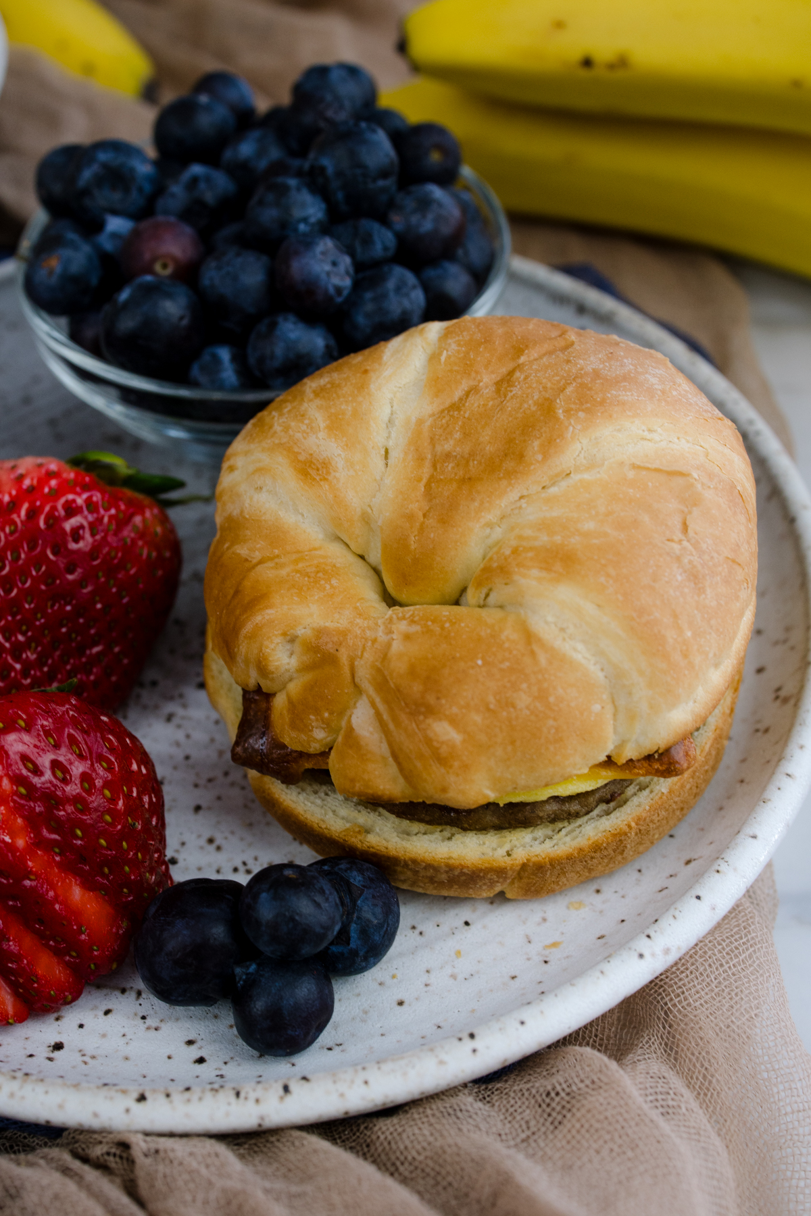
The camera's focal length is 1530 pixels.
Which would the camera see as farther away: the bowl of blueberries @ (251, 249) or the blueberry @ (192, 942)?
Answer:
the bowl of blueberries
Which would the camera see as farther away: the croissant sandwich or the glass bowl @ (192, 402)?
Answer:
the glass bowl
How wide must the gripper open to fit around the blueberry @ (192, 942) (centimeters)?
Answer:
1.8cm
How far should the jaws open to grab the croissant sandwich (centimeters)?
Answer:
10.2cm
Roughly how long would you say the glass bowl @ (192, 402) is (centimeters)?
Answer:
10.0cm
